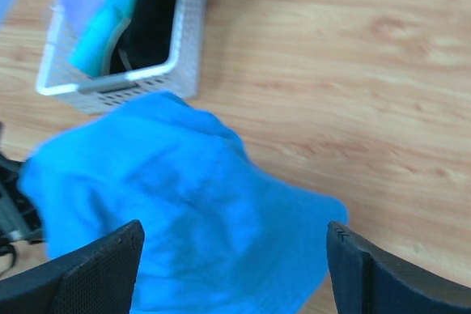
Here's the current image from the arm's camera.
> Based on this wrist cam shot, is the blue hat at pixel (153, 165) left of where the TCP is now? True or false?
true
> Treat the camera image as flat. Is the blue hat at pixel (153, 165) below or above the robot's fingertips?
above
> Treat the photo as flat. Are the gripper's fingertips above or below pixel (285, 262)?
above
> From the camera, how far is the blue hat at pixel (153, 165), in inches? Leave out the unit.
7.4
